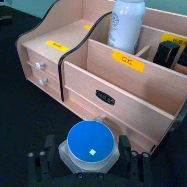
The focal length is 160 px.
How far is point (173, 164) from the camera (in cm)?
21.3
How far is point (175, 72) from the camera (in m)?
0.190
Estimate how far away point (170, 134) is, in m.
0.153
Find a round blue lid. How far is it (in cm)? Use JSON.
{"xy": [90, 140], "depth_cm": 17.9}
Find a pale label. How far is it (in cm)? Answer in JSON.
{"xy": [126, 22], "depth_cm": 21.5}
